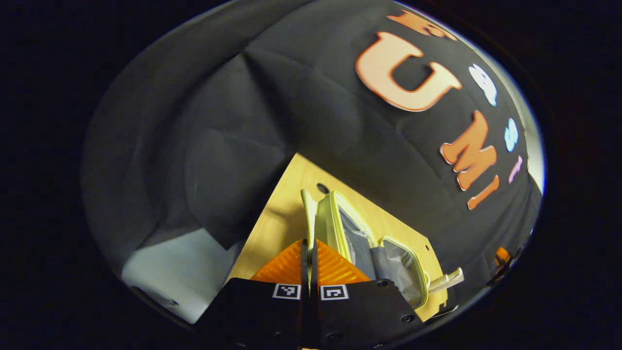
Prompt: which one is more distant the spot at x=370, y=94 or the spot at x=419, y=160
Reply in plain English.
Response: Looking at the spot at x=370, y=94 and the spot at x=419, y=160, the one further back is the spot at x=419, y=160.

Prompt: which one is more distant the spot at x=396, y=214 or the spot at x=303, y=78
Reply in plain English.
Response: Looking at the spot at x=396, y=214 and the spot at x=303, y=78, the one further back is the spot at x=396, y=214.

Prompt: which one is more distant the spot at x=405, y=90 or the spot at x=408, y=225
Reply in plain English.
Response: Looking at the spot at x=405, y=90 and the spot at x=408, y=225, the one further back is the spot at x=408, y=225.

